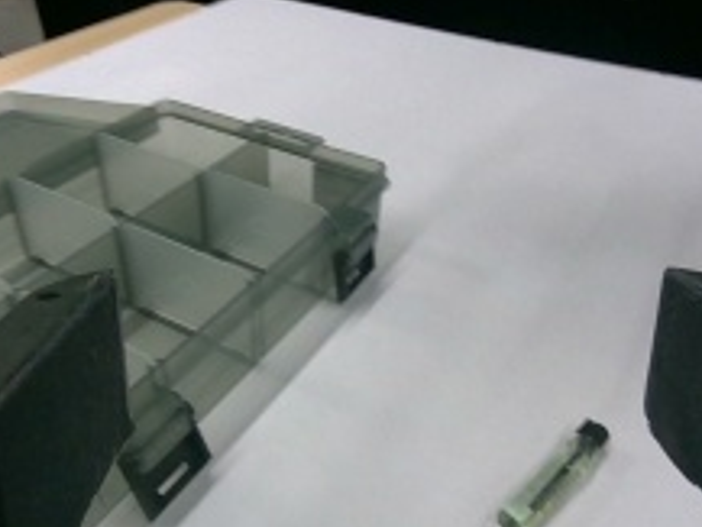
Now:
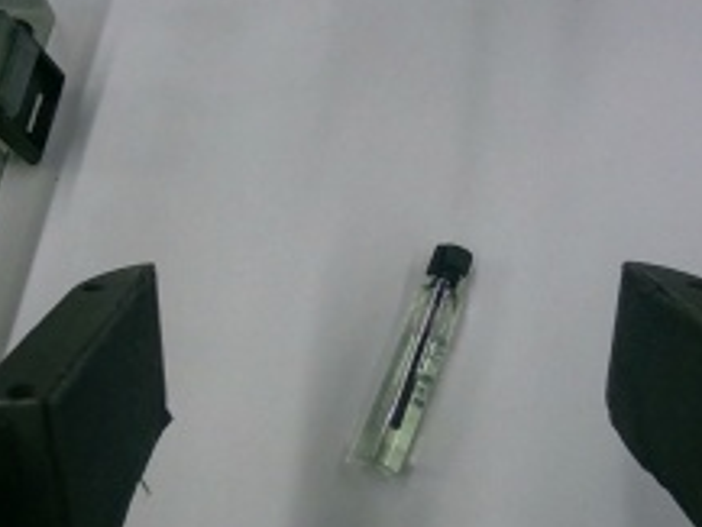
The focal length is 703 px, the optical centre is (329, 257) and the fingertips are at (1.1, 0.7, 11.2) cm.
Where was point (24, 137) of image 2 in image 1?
[345, 283]
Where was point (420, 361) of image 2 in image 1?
[556, 482]
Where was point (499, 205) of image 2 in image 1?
[635, 419]
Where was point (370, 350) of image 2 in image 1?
[523, 467]
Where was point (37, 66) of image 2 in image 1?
[367, 252]
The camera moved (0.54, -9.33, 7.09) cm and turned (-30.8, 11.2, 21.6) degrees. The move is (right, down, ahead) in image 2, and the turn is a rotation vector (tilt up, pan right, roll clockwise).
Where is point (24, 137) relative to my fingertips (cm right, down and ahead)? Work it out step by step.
Match in image 1: (345, 283)
Lens distortion: small
Corrected for the turn = (345, 283) rotated by (30.8, -11.2, -21.6) degrees = (129, -102)
Shift in y = -102 − 137 = -239 px
Pixels from centre = -102 − 257 = -359 px
Depth = (focal length × move down − pixels from centre × move ahead) ÷ shift = (703 × (-9.33) − (-359) × 7.09) ÷ (-239) = (-6558.99 − (-2545.31)) ÷ (-239) = -4013.68 ÷ (-239) = 16.8 cm
Right of the camera = (x − centre x) × depth ÷ focal length = (24 − 329) × 16.8 ÷ 703 = -7.3 cm
Down from the camera = (y − centre y) × depth ÷ focal length = (137 − 257) × 16.8 ÷ 703 = -2.9 cm
From the fingertips = (right, down, depth) − fingertips = (-7.3, -2.9, 16.8) − (1.1, 0.7, 11.2) = (-8.4, -3.6, 5.6) cm
If I closed now, would that point be between the fingertips? no
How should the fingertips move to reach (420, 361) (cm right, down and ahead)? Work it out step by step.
Match in image 1: (556, 482)
Lens distortion: small
Corrected for the turn = (556, 482) rotated by (30.8, -11.2, -21.6) degrees = (405, 30)
Shift in y = 30 − 361 = -331 px
Pixels from centre = 30 − 257 = -227 px
Depth = (focal length × move down − pixels from centre × move ahead) ÷ shift = (703 × (-9.33) − (-227) × 7.09) ÷ (-331) = (-6558.99 − (-1609.43)) ÷ (-331) = -4949.56 ÷ (-331) = 15.0 cm
Right of the camera = (x − centre x) × depth ÷ focal length = (420 − 329) × 15.0 ÷ 703 = 1.9 cm
Down from the camera = (y − centre y) × depth ÷ focal length = (361 − 257) × 15.0 ÷ 703 = 2.2 cm
From the fingertips = (right, down, depth) − fingertips = (1.9, 2.2, 15.0) − (1.1, 0.7, 11.2) = (0.8, 1.5, 3.8) cm
If I closed now, would that point be between the fingertips? no
